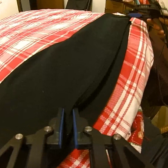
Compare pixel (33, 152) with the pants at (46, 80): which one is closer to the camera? pixel (33, 152)
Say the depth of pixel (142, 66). 189 mm
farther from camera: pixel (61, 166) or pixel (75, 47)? pixel (75, 47)
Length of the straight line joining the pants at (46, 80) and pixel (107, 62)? 114 mm
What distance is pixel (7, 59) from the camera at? 180 mm
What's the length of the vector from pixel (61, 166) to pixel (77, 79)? 137 mm
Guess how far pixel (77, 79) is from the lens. 148 mm
